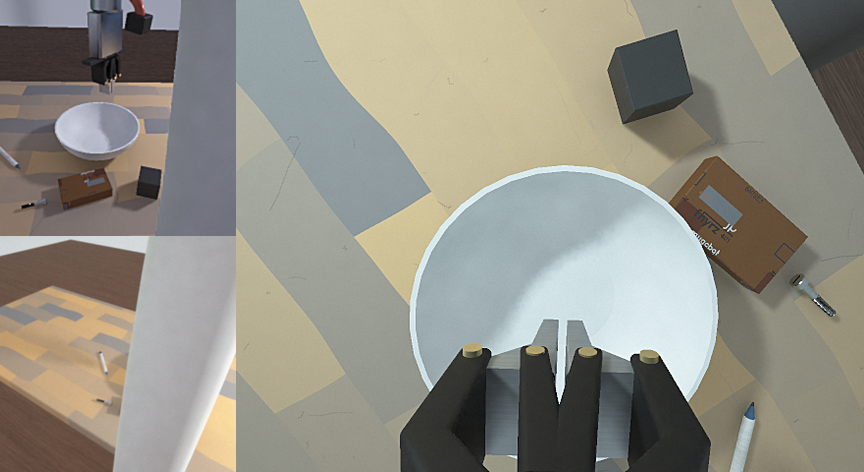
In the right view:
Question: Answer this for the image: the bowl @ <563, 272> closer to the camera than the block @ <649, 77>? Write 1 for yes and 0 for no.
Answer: 0

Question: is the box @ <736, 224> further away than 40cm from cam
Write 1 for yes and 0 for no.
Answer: 0

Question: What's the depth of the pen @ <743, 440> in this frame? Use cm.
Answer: 24.8cm

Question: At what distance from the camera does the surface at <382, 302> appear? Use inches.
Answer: 9.9in

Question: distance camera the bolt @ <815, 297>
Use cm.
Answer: 23.5cm

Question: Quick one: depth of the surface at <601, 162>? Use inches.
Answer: 9.4in

